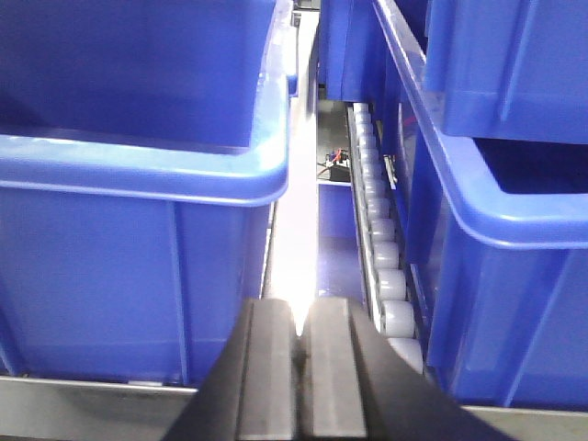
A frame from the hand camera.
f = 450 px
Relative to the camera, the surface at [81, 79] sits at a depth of 49.9 cm.
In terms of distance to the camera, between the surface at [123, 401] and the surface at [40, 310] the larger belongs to the surface at [123, 401].
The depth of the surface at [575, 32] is 22.2 cm.
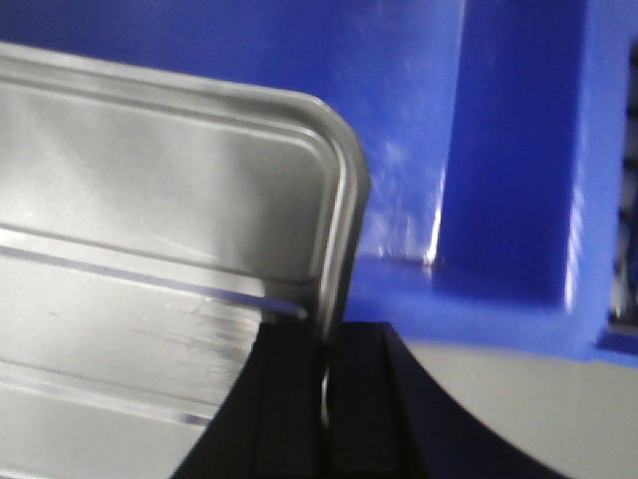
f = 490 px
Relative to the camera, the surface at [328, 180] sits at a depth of 11.8 cm.
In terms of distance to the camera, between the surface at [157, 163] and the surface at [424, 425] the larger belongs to the surface at [157, 163].
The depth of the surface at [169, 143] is 12.4 cm.
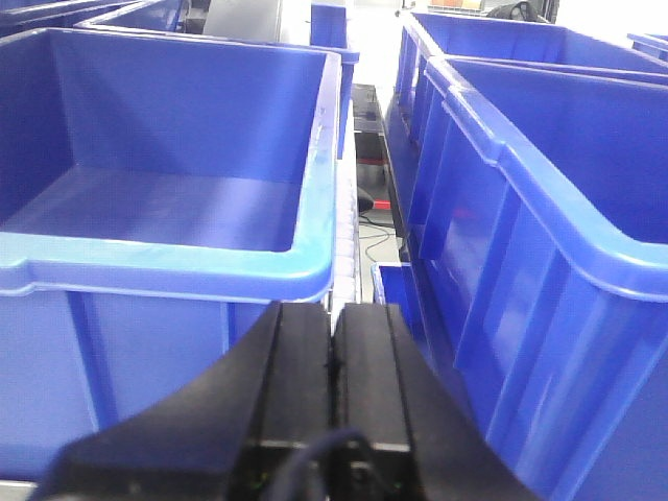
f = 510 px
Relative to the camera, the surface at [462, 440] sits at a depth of 7.1 cm.
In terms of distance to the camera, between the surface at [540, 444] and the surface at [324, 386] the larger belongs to the surface at [540, 444].
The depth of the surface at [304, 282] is 19.2 cm.
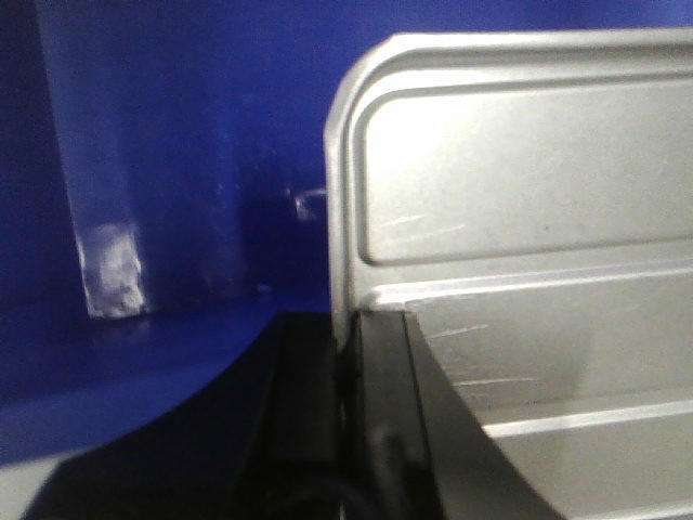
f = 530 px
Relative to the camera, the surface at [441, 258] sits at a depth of 12.3 cm.
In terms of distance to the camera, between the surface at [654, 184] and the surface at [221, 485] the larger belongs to the surface at [654, 184].
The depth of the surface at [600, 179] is 12.5 cm.
